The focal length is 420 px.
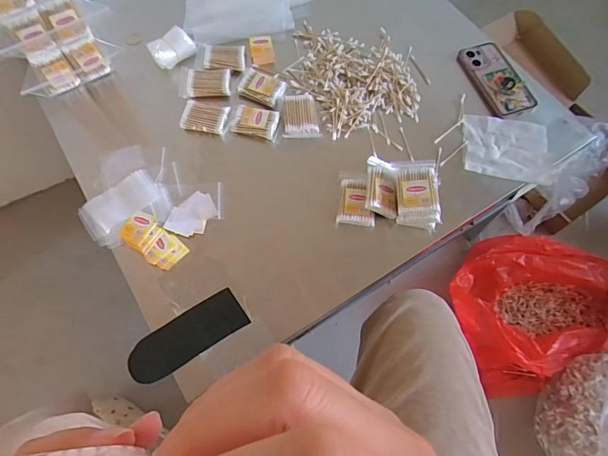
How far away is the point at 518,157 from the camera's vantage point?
0.687 metres

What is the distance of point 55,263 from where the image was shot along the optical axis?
43.07 inches

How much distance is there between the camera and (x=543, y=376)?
92.2 centimetres

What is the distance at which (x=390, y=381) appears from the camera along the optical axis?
1.738 feet

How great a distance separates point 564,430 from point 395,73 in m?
0.796

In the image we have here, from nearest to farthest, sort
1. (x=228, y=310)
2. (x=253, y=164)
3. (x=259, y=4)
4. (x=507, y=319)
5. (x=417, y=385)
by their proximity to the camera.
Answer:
(x=417, y=385), (x=228, y=310), (x=253, y=164), (x=259, y=4), (x=507, y=319)

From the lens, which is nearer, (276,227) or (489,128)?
(276,227)

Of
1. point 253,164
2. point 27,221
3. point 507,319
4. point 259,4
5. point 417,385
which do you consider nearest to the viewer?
point 417,385

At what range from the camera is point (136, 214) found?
2.105 ft

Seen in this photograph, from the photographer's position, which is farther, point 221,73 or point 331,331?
point 331,331

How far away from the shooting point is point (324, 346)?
3.412ft

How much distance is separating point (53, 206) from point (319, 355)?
81.3 cm

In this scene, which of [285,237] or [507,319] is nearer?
[285,237]

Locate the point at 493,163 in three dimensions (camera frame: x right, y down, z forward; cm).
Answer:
(31.1, -10.5, 68.3)

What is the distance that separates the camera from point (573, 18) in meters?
1.438

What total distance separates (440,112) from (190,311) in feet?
1.772

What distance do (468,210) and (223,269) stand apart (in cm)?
39.6

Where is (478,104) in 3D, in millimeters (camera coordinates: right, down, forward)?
(305, -215, 730)

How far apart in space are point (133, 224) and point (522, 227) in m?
0.884

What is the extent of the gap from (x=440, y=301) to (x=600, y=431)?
1.659 feet

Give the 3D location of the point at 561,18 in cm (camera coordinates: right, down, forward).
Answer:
(90.3, -73.7, 146.5)

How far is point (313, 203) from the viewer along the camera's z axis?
652 millimetres

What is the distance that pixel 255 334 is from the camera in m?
0.580
